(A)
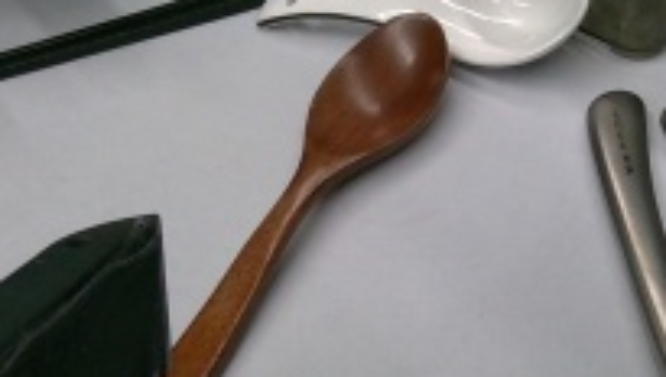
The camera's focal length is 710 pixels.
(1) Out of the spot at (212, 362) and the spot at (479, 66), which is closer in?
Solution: spot at (212, 362)
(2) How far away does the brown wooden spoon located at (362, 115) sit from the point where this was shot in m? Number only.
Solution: 0.218
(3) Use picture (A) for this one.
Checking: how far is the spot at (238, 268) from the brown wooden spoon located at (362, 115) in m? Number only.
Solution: 0.061
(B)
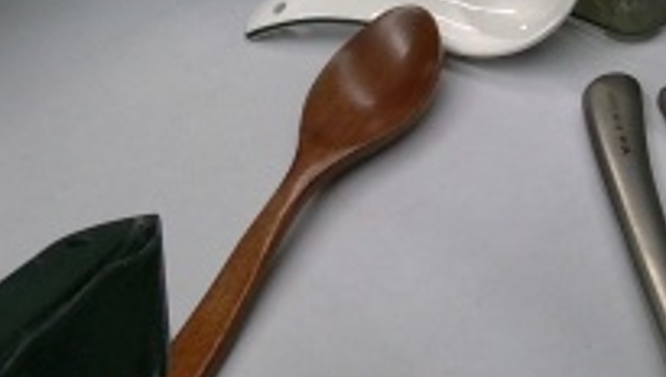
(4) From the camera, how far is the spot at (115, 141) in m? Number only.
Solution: 0.261
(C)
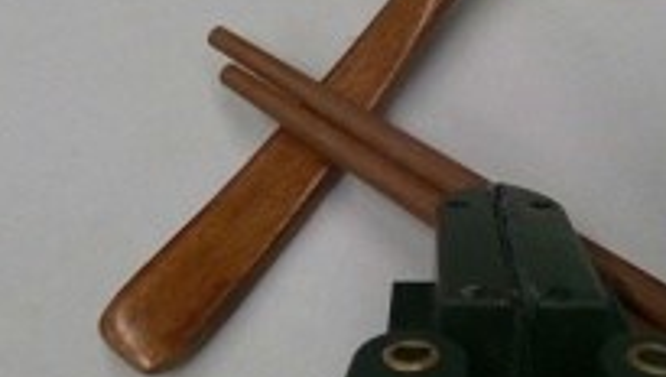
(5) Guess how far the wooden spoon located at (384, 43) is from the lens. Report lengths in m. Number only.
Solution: 0.130
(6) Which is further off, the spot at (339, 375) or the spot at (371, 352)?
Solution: spot at (339, 375)
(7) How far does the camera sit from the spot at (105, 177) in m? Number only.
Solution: 0.142
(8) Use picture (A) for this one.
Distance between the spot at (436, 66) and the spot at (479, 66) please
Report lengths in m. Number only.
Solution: 0.028
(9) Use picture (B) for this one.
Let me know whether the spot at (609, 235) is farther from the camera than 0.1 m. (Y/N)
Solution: Y
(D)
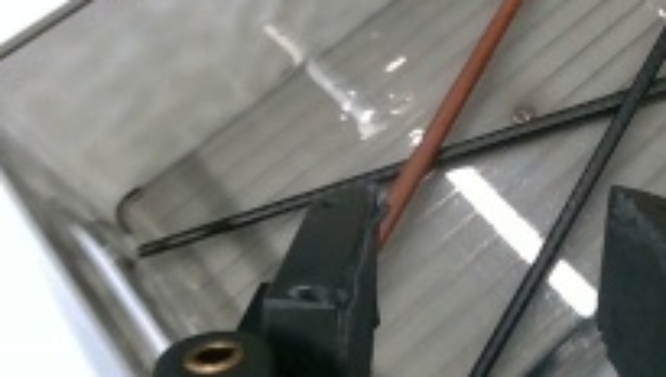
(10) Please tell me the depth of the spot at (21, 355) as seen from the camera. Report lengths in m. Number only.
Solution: 0.240
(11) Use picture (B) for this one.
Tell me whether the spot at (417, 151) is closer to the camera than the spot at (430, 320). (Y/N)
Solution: N
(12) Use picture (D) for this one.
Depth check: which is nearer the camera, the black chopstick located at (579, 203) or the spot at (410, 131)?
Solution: black chopstick located at (579, 203)
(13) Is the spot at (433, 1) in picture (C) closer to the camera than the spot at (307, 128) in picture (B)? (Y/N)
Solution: Y
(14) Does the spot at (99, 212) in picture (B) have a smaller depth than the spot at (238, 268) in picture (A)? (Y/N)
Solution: N
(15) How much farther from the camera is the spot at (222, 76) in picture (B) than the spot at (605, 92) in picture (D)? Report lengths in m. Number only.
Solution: 0.044
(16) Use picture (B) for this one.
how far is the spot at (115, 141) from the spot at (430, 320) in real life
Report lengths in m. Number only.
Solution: 0.143
